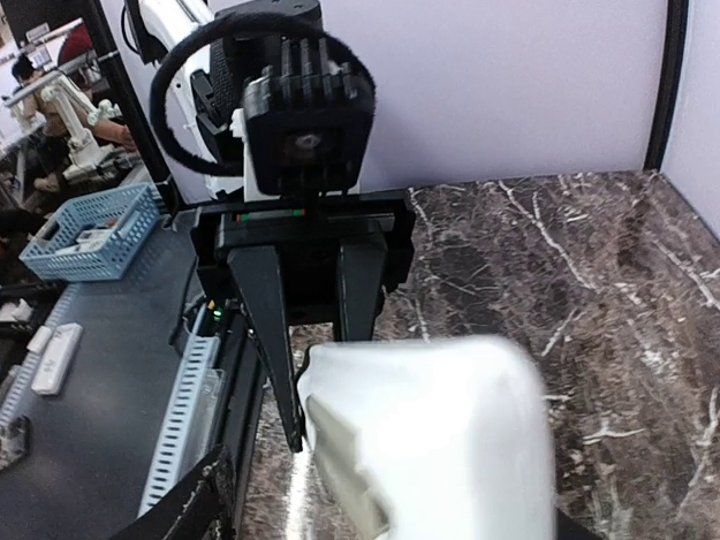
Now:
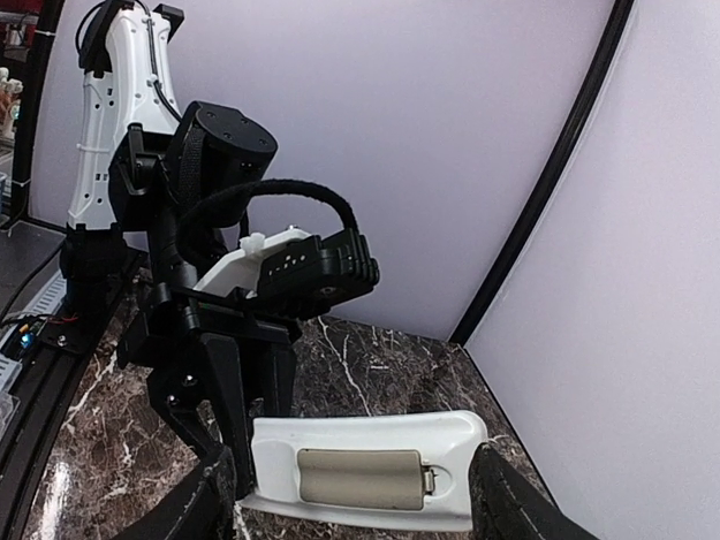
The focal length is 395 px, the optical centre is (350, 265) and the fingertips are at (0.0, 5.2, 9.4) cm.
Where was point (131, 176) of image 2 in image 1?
[212, 118]
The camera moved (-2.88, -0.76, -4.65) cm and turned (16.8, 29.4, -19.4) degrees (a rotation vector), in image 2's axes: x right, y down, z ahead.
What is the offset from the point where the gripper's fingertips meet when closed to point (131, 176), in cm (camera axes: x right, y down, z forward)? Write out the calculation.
In image 1: (212, 118)
Lens distortion: too large to triangulate
Depth by eye ≈ 25.5 cm
Right of the camera ≈ -16.1 cm
Down from the camera ≈ -6.6 cm
Offset = (right, down, depth) - fingertips = (-16.1, -6.6, 25.5) - (0.0, 5.2, 9.4) = (-16.1, -11.8, 16.1) cm
Between the fingers? no
